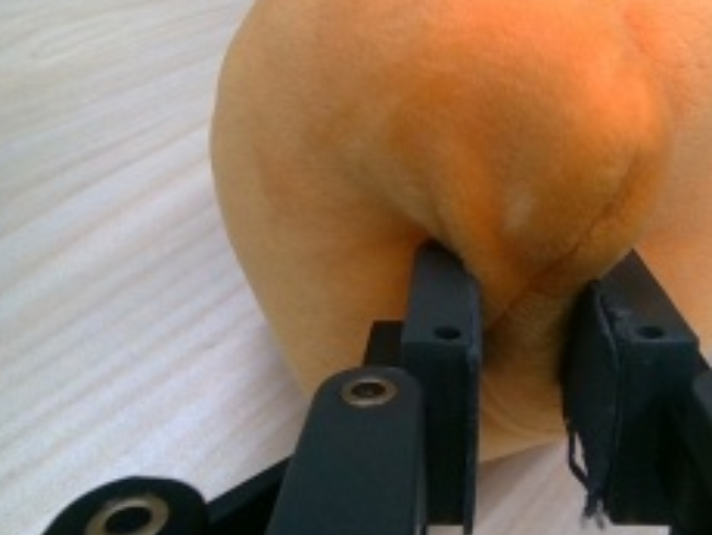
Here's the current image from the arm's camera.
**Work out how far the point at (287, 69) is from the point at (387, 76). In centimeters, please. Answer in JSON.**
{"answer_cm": 1.7}

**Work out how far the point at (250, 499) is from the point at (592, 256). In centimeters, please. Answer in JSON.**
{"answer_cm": 4.9}

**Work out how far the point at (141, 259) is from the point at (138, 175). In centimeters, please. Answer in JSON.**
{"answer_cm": 3.2}

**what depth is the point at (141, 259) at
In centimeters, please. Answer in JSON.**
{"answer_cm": 18.8}

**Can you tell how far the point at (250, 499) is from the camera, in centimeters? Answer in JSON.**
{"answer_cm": 7.1}

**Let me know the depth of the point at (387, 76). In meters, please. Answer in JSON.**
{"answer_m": 0.083}

